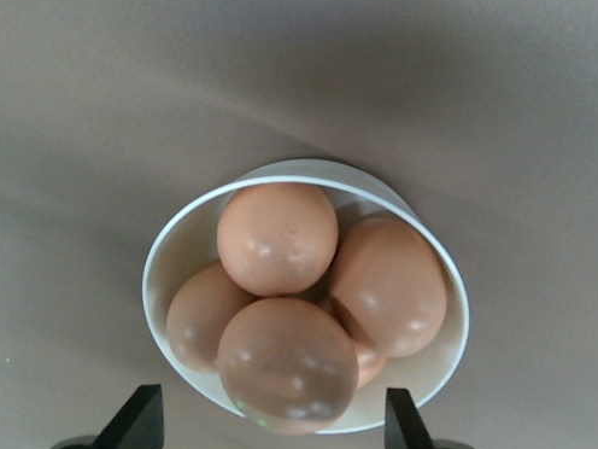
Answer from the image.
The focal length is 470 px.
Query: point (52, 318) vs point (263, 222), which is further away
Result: point (52, 318)
